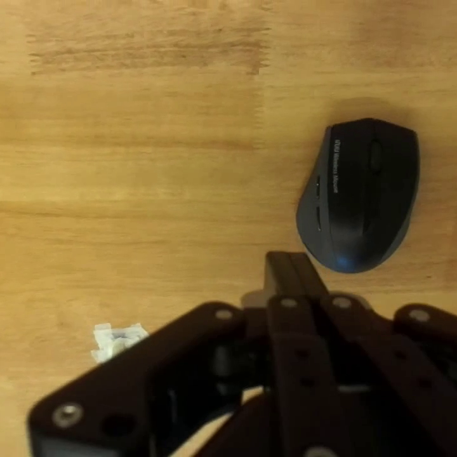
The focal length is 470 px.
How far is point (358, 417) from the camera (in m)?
0.088
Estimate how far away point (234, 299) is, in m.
0.340
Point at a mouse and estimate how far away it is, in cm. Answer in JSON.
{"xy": [354, 208], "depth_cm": 27.6}
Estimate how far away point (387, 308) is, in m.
0.341
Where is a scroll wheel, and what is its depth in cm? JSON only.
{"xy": [374, 145], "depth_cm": 26.6}
